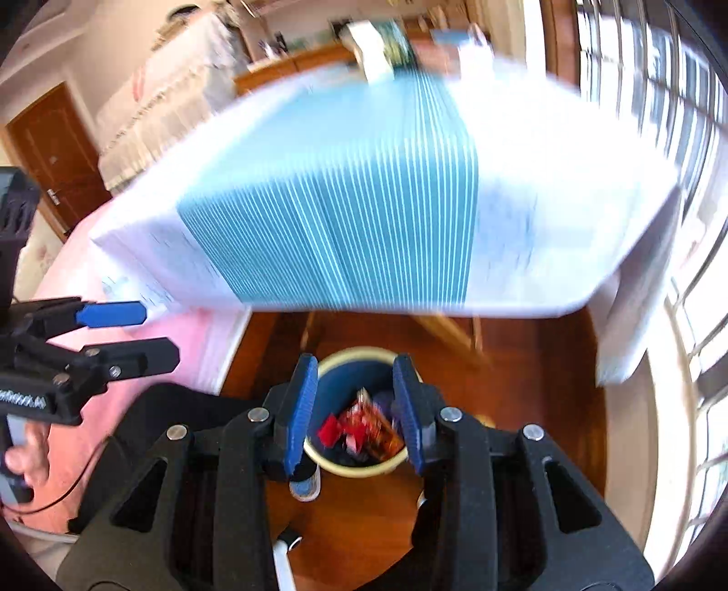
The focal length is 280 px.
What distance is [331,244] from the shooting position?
0.196 metres

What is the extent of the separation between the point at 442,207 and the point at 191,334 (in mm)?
452

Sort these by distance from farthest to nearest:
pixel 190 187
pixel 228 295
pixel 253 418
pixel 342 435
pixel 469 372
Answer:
pixel 469 372, pixel 342 435, pixel 228 295, pixel 190 187, pixel 253 418

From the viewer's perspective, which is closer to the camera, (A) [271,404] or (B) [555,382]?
(A) [271,404]

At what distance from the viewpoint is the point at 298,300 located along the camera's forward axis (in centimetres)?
25.6

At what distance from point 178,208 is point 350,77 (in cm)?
34.6

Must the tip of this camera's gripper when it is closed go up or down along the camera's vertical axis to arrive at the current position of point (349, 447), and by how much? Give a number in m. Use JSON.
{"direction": "down", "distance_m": 0.285}

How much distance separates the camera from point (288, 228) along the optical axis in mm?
191

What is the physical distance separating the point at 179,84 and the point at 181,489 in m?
1.749

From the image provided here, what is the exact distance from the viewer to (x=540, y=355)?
0.636m

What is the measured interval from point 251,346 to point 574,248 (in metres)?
0.630

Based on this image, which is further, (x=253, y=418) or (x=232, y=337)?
(x=232, y=337)

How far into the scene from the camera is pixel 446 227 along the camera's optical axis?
0.168 meters

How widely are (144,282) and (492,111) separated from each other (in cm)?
42.2

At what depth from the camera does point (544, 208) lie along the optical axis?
0.460 feet

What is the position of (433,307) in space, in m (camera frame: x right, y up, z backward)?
(0.066, -0.020, -0.231)

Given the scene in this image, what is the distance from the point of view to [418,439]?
2.78 inches

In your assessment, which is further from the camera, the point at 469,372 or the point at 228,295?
the point at 469,372

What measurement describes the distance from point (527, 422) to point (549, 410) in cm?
7.2

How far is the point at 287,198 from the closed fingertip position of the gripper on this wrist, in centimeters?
11.1

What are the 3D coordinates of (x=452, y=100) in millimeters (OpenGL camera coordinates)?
(84, 159, -191)

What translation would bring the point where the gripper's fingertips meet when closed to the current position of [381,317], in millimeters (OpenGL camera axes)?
(74, -63, -711)

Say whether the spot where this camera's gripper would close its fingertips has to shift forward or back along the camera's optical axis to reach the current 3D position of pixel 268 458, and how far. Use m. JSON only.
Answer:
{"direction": "back", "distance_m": 0.064}

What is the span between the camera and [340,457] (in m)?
0.485

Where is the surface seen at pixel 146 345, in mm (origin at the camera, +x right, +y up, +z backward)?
(-96, -28, -99)

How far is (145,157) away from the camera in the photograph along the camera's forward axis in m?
1.283

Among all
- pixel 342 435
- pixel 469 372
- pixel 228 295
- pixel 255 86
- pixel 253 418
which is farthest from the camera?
pixel 255 86
